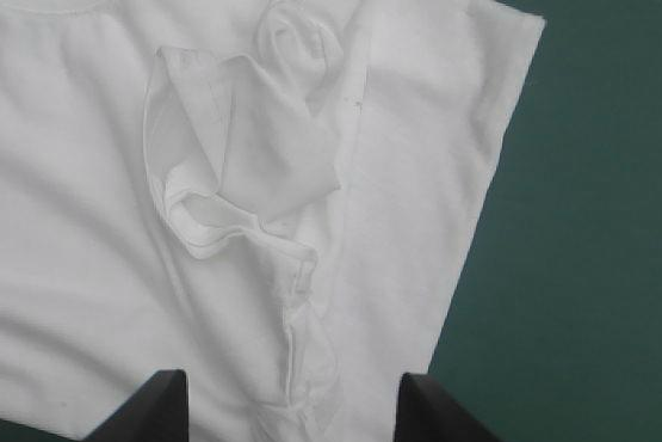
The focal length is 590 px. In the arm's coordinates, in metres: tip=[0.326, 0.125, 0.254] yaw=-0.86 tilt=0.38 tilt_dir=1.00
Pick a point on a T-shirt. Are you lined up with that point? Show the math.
T-shirt: pixel (48, 214)
Spot straight below the gripper: (324, 328)
Error right in the image ≈ -0.139 m
Error up in the image ≈ 0.053 m
Image right, in the arm's axes = (cos(yaw), sin(yaw)) = (cos(-0.86), sin(-0.86)) = (0.652, -0.758)
Image up, in the arm's axes = (-sin(yaw), cos(yaw)) = (0.758, 0.652)
Move = error right * image right + error up * image up = -0.139 * (0.652, -0.758) + 0.053 * (0.758, 0.652) = (-0.050, 0.140) m
Target = tip + move = (0.326, 0.125) + (-0.050, 0.140) = (0.276, 0.265) m
Distance to move = sqrt((-0.050)^2 + 0.140^2) = 0.149 m
Lined up (within 0.02 m)? 0.149 >= 0.02, so no
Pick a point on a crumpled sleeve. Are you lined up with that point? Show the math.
Crumpled sleeve: pixel (239, 166)
Spot straight below the gripper: (324, 328)
Error right in the image ≈ -0.043 m
Error up in the image ≈ 0.078 m
Image right, in the arm's axes = (cos(yaw), sin(yaw)) = (cos(-0.86), sin(-0.86)) = (0.652, -0.758)
Image up, in the arm's axes = (-sin(yaw), cos(yaw)) = (0.758, 0.652)
Move = error right * image right + error up * image up = -0.043 * (0.652, -0.758) + 0.078 * (0.758, 0.652) = (0.031, 0.083) m
Target = tip + move = (0.326, 0.125) + (0.031, 0.083) = (0.357, 0.208) m
Distance to move = sqrt(0.031^2 + 0.083^2) = 0.089 m
Lined up (within 0.02 m)? 0.089 >= 0.02, so no
